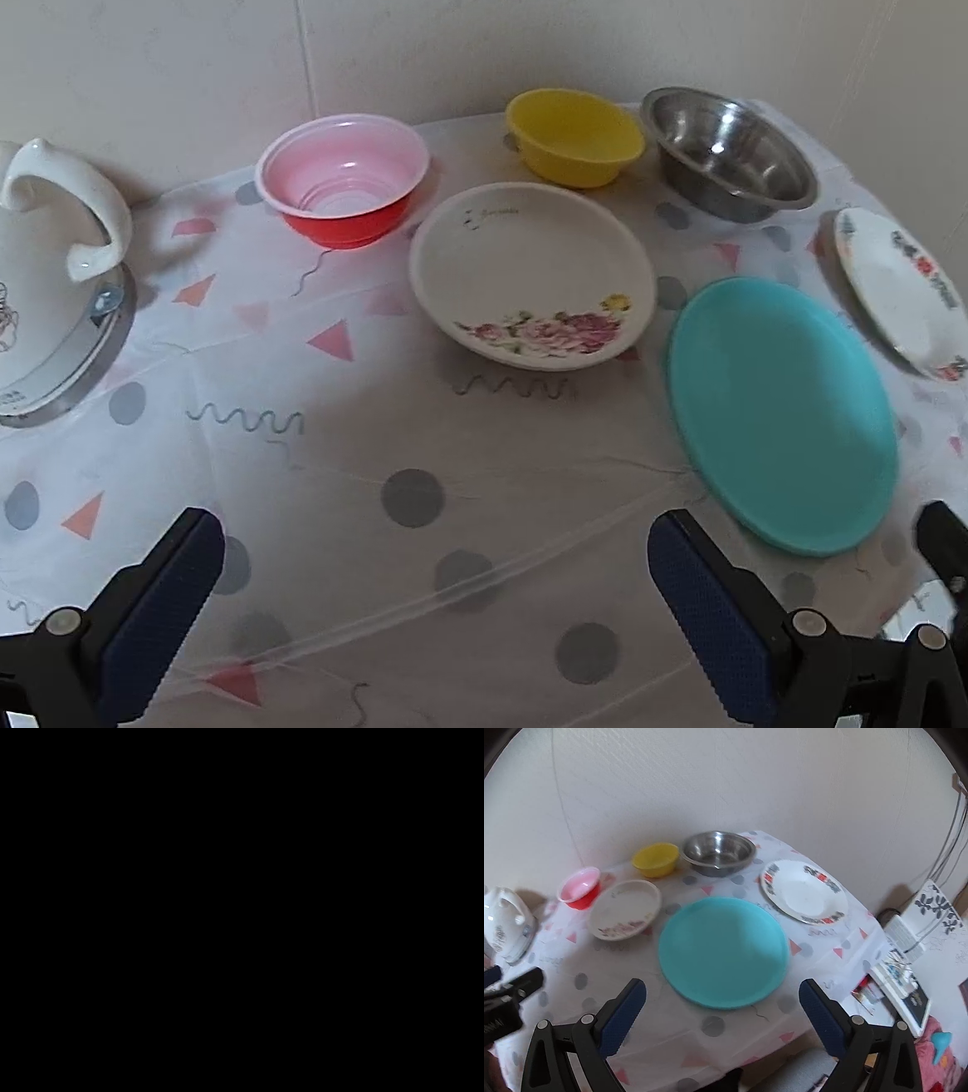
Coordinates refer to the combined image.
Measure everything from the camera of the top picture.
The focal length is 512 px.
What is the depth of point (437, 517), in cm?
27.9
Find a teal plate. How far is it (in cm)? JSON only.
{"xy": [781, 414], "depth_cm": 30.6}
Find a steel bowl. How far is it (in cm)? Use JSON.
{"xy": [728, 163], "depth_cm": 46.4}
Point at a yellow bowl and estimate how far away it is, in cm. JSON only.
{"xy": [574, 136], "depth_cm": 46.1}
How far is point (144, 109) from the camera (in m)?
0.336
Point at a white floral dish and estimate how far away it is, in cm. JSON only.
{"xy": [532, 273], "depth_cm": 37.7}
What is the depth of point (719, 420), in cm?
30.4
